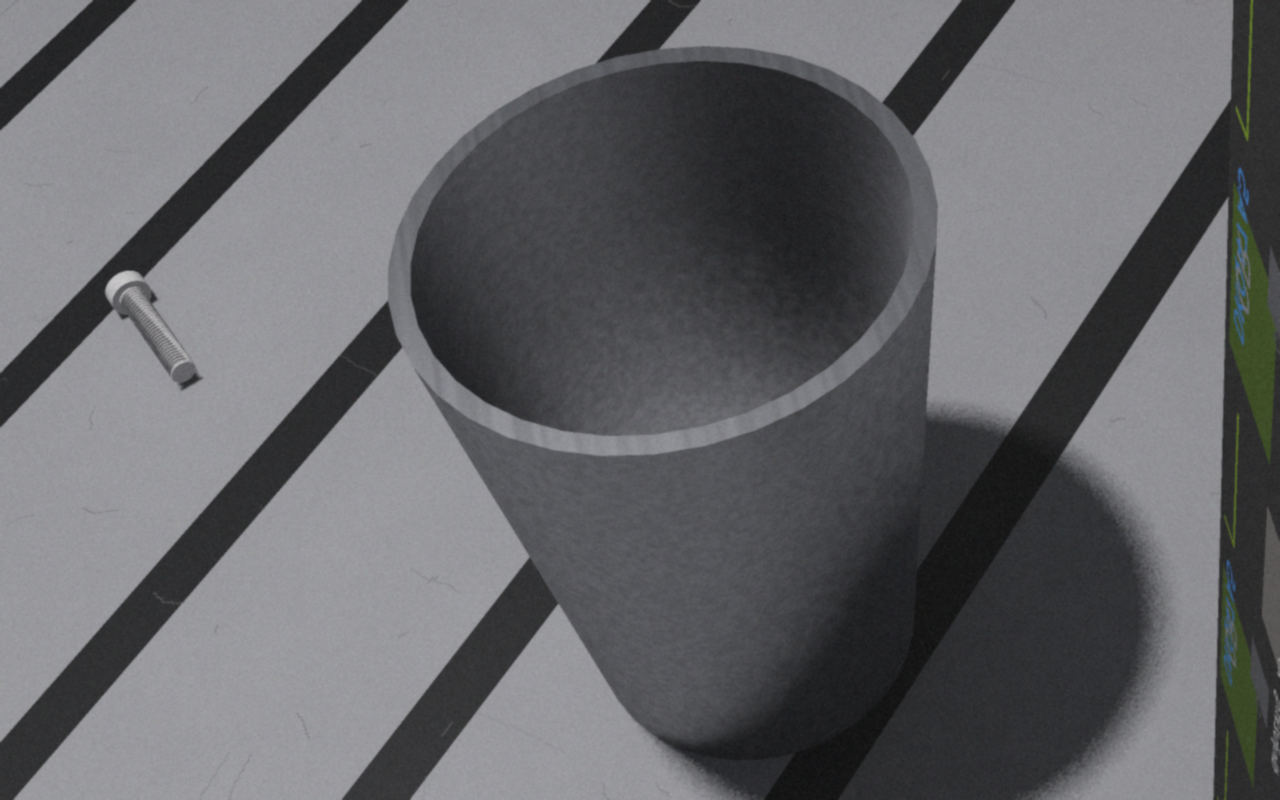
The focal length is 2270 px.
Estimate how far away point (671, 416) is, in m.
0.356
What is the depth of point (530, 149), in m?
0.315
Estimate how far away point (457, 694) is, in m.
0.360
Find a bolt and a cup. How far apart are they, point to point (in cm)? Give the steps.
Bolt: at (149, 323), depth ≈ 41.8 cm
Cup: at (683, 314), depth ≈ 34.3 cm
Difference across the image ≈ 9.7 cm
Depth difference = 41.8 − 34.3 = 7.5 cm
Straight-line distance = √(difference across the image² + depth difference²) = √(9.7² + 7.5²) = 12.3 cm
